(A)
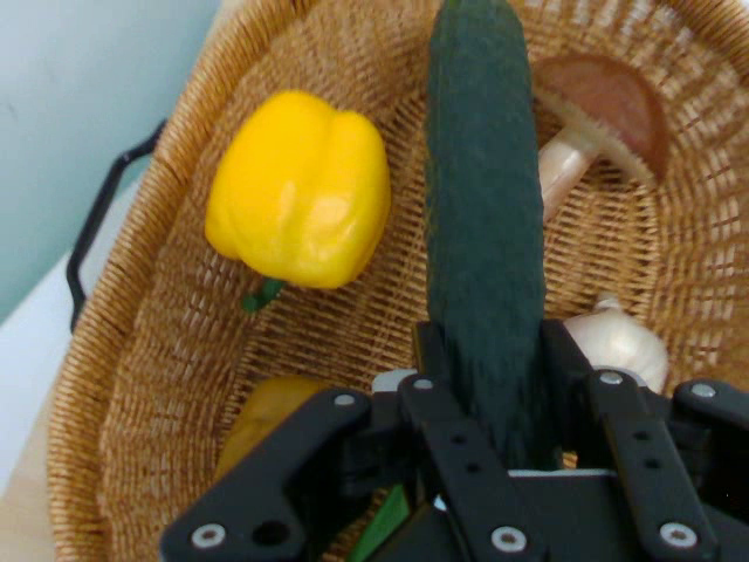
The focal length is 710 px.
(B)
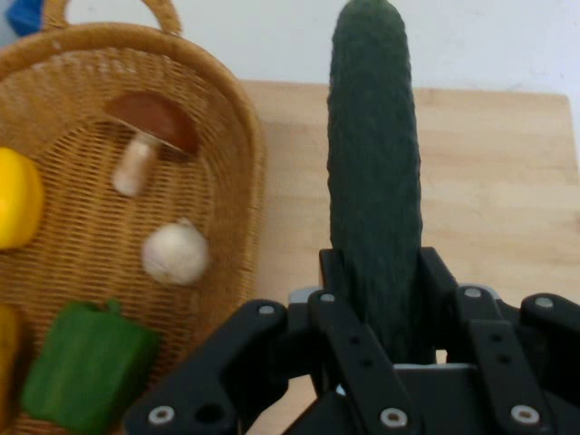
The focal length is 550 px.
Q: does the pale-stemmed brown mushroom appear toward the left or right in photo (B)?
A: Left.
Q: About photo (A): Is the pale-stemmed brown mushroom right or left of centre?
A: Right.
